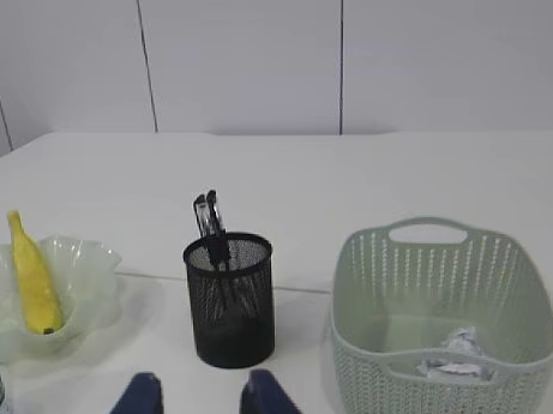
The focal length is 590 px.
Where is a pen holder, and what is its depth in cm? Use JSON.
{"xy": [230, 299], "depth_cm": 51.8}
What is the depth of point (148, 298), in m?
0.690
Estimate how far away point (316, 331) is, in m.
0.591
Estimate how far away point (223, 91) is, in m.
1.232
